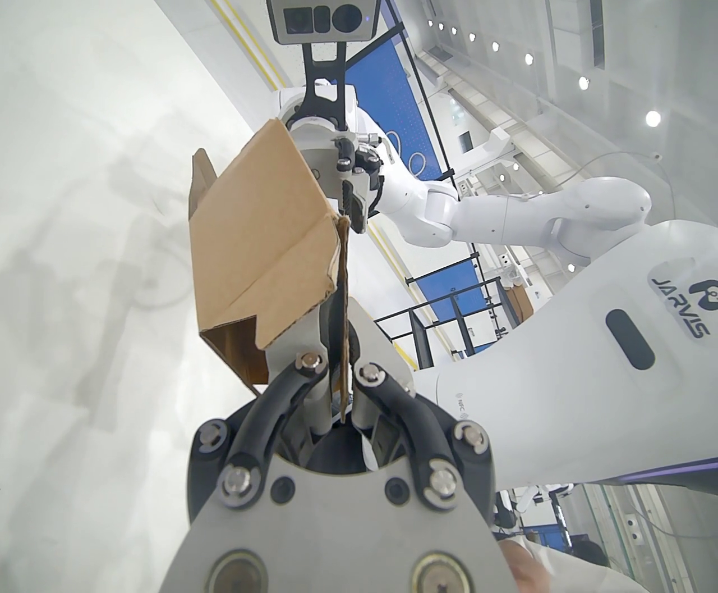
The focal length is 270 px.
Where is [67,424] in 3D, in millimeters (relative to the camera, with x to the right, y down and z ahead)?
(-185, 82, 165)

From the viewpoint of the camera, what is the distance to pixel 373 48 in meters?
2.23

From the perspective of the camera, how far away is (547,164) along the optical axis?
14.260ft

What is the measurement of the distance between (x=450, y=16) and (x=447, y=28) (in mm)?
191

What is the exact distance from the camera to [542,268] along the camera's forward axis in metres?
4.56

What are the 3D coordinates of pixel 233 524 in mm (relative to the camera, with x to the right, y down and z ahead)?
(-21, 43, 50)

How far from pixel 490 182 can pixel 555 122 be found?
54.71 inches

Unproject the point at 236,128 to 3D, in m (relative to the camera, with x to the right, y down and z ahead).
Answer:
(-0.197, -0.319, 0.483)

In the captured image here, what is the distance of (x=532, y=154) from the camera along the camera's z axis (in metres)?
4.50

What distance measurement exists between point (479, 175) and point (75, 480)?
21.614ft

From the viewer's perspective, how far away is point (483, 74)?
485.3 cm

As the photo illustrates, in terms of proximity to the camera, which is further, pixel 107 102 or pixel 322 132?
pixel 107 102

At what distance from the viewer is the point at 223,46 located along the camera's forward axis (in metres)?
1.87

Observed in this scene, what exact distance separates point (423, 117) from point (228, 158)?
2.87m

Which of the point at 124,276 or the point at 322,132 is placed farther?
the point at 124,276

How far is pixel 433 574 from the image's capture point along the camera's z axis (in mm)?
44

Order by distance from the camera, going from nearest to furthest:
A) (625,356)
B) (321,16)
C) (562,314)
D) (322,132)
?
(321,16)
(322,132)
(625,356)
(562,314)

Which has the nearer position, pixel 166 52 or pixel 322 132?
pixel 322 132

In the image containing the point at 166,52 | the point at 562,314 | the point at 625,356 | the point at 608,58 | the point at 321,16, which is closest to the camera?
the point at 321,16

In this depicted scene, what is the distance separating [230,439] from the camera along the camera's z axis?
0.231 feet

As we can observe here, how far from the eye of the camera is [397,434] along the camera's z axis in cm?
7.5

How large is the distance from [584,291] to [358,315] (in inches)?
14.17

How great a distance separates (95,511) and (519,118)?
21.802ft
